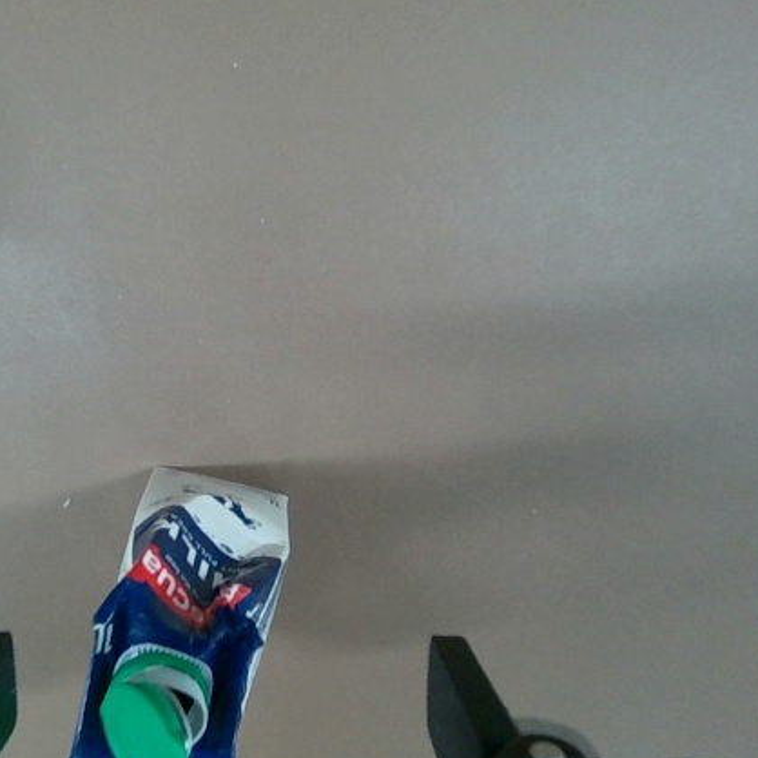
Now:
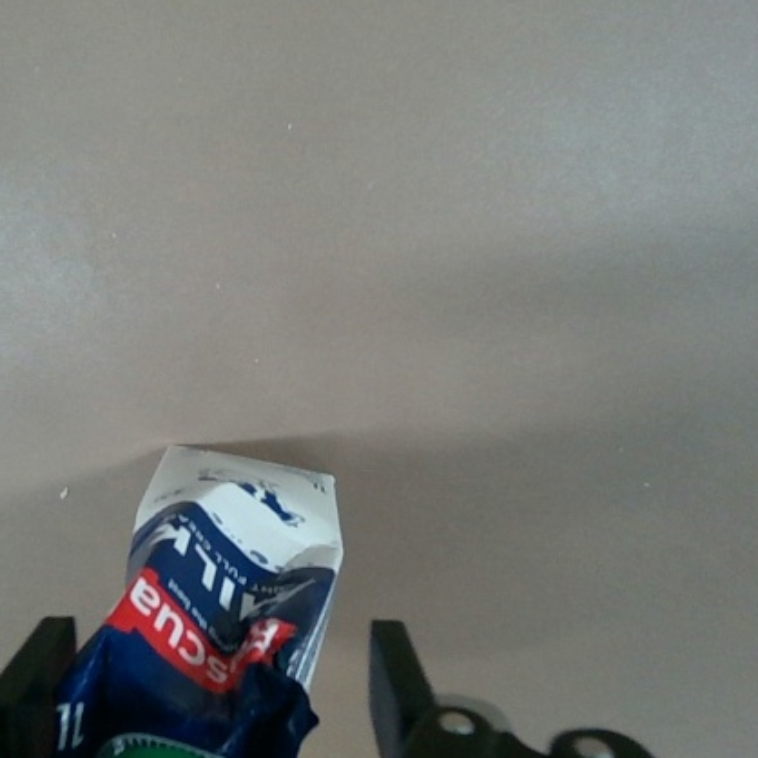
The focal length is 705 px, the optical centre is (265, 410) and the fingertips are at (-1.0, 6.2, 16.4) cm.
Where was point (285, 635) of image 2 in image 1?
[244, 593]
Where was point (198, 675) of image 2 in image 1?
[185, 615]
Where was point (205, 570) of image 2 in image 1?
[189, 552]
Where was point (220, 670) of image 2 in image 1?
[199, 615]
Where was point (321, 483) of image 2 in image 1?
[276, 500]
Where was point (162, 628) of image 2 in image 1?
[162, 583]
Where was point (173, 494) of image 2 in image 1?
[164, 500]
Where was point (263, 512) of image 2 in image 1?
[230, 517]
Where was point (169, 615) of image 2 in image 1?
[166, 576]
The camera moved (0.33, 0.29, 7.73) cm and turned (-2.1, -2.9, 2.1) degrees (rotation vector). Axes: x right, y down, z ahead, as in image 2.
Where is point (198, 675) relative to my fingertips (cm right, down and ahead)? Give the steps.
Same point in image 1: (185, 615)
Lens distortion: small
With the camera's turn undone = (185, 615) rotated by (2.1, 2.9, -2.1) degrees = (229, 589)
Disparity in y = 589 - 675 = -86 px
Pixels from centre = 589 - 410 = 179 px
Depth = (focal length × move down - pixels from centre × move ahead) / disparity = (705 × 0.29 - 179 × 7.73) / (-86) = (204.45 - 1383.67) / (-86) = -1179.22 / (-86) = 13.7 cm
Right of the camera = (x - centre x) × depth / focal length = (198 - 265) × 13.7 / 705 = -1.3 cm
Down from the camera = (y - centre y) × depth / focal length = (675 - 410) × 13.7 / 705 = 5.1 cm
Offset = (right, down, depth) - fingertips = (-1.3, 5.1, 13.7) - (-1.0, 6.2, 16.4) = (-0.3, -1.1, -2.7) cm
Between the fingers? maybe
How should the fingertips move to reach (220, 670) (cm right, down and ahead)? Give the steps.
Same point in image 1: (199, 615)
Lens distortion: small
With the camera's turn undone = (199, 615) rotated by (2.1, 2.9, -2.1) degrees = (242, 588)
Disparity in y = 588 - 670 = -82 px
Pixels from centre = 588 - 410 = 178 px
Depth = (focal length × move down - pixels from centre × move ahead) / disparity = (705 × 0.29 - 178 × 7.73) / (-82) = (204.45 - 1375.94) / (-82) = -1171.49 / (-82) = 14.3 cm
Right of the camera = (x - centre x) × depth / focal length = (220 - 265) × 14.3 / 705 = -0.9 cm
Down from the camera = (y - centre y) × depth / focal length = (670 - 410) × 14.3 / 705 = 5.3 cm
Offset = (right, down, depth) - fingertips = (-0.9, 5.3, 14.3) - (-1.0, 6.2, 16.4) = (0.1, -0.9, -2.1) cm
Between the fingers? maybe
